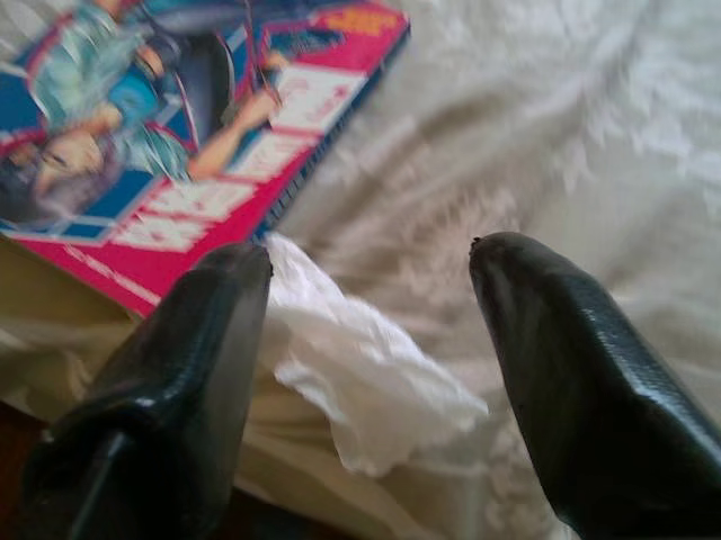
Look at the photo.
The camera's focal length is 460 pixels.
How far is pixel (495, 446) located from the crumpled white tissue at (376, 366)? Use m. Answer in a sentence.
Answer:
distance from pixel (495, 446) to the crumpled white tissue at (376, 366) is roughly 0.057 m
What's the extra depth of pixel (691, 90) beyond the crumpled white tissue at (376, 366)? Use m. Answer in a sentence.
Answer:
The difference in camera distance, pixel (691, 90) minus the crumpled white tissue at (376, 366), is 0.073 m.
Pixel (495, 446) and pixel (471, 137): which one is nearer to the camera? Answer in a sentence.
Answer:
Looking at pixel (495, 446) and pixel (471, 137), what sits nearer the lens is pixel (495, 446).
